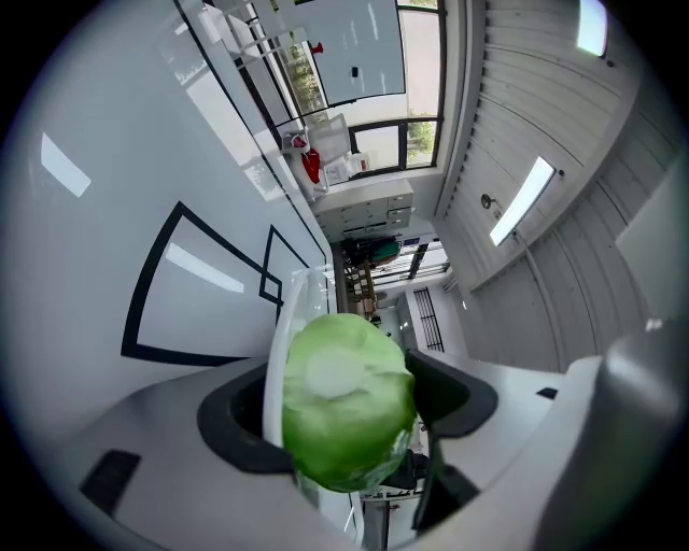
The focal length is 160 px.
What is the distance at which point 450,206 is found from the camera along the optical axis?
3000mm

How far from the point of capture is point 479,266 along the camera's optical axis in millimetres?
2486

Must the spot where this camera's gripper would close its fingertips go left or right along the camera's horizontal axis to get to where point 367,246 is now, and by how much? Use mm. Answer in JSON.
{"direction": "right", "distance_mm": 452}

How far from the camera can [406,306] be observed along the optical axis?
663.5 cm

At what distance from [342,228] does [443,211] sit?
93.35 inches

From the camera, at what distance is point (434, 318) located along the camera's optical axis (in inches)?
241.29

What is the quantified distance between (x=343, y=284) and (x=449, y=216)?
280.6 centimetres

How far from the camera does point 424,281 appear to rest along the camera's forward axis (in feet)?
21.259

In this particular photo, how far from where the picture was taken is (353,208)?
2579 millimetres

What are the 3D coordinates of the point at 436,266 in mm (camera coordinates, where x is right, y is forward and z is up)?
(3730, 6241, 361)

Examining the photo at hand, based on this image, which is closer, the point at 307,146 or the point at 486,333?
the point at 307,146

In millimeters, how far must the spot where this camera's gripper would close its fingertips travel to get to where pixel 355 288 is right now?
3625

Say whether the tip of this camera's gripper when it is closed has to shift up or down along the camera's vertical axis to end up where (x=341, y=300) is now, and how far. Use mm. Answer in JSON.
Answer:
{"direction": "down", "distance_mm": 453}

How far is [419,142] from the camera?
219.3 centimetres

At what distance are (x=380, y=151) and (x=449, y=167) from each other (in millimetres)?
1284

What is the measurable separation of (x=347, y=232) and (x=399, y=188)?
1259mm

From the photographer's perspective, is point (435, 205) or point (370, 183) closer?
point (370, 183)

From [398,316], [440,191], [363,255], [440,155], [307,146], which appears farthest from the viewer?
[398,316]

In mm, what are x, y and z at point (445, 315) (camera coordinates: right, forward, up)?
(4085, 6041, -1702)

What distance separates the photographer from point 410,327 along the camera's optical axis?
6249 millimetres

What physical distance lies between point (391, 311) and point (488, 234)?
5300mm

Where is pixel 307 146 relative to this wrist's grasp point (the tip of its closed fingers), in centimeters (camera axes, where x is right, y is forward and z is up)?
(-27.9, 82.0, 93.8)

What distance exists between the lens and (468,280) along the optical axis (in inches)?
107.29

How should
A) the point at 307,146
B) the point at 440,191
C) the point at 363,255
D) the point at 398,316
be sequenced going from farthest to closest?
the point at 398,316
the point at 363,255
the point at 440,191
the point at 307,146

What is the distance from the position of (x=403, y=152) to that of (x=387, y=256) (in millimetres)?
2310

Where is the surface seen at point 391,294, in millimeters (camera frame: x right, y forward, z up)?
(1908, 6782, -830)
